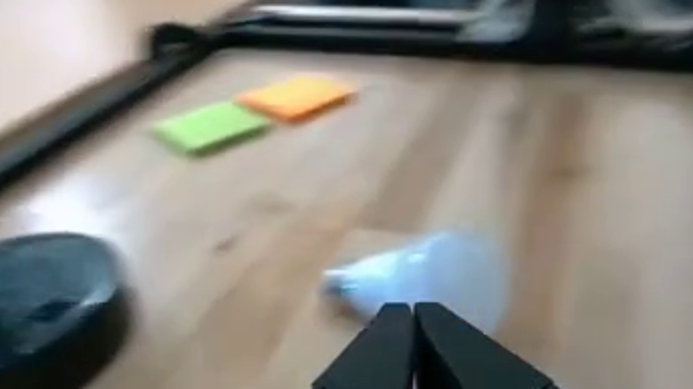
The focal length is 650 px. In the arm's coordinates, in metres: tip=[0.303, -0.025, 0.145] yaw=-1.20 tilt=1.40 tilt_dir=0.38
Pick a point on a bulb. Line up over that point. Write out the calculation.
Bulb: pixel (416, 277)
Where the gripper would land: below the picture
Offset right in the picture ≈ 0.013 m
Offset up in the picture ≈ 0.207 m
Picture right, in the arm's axes = (cos(yaw), sin(yaw)) = (cos(-1.20), sin(-1.20)) = (0.362, -0.932)
Picture up, in the arm's axes = (-sin(yaw), cos(yaw)) = (0.932, 0.362)
Move = offset right × picture right + offset up × picture up = 0.013 × (0.362, -0.932) + 0.207 × (0.932, 0.362) = (0.198, 0.063) m
New position = tip + move = (0.303, -0.025) + (0.198, 0.063) = (0.501, 0.038) m
Distance to move = √(0.198² + 0.063²) = 0.208 m
Already lined up (within 0.02 m)? 0.208 ≥ 0.02, so no
